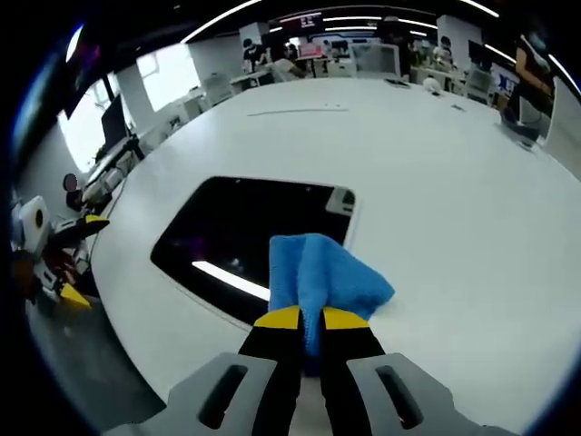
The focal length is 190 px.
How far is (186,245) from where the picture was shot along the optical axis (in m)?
0.190

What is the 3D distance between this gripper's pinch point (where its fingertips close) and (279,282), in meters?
0.031

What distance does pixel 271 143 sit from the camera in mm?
322

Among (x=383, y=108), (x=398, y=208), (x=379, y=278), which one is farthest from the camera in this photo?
(x=383, y=108)

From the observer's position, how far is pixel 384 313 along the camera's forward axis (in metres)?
0.120

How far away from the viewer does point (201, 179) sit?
0.949 feet

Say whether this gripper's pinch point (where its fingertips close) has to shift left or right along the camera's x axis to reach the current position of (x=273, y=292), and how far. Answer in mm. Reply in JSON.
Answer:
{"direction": "left", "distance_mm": 32}

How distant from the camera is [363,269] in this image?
0.386 ft

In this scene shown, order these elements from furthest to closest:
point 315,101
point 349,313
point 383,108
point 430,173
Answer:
point 315,101
point 383,108
point 430,173
point 349,313

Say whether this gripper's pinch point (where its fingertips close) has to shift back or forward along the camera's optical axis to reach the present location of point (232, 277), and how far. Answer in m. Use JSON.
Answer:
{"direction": "forward", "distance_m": 0.028}

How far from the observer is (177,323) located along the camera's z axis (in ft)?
0.445

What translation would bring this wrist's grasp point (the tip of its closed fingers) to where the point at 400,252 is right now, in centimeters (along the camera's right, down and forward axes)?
(7.3, -2.9, 2.1)

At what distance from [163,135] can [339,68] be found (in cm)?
427.0

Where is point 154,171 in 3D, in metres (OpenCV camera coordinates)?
(-0.410, -0.142, 0.401)

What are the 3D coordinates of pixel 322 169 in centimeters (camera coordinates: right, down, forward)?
(2.6, -6.9, 24.2)

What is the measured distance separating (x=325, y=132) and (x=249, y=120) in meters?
0.260

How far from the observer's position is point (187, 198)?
0.862 feet

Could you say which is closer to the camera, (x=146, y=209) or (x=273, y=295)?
(x=273, y=295)

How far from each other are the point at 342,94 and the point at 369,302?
1.978 feet

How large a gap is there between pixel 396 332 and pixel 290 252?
99 mm

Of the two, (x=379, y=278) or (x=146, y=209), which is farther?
(x=146, y=209)

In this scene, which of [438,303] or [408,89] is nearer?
[438,303]

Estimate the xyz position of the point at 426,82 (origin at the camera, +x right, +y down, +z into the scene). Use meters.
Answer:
(0.532, -0.606, 0.529)

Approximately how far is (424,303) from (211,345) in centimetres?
17.4

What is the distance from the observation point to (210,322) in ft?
0.443

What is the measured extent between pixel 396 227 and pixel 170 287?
9.48 inches

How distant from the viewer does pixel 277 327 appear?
8.0cm
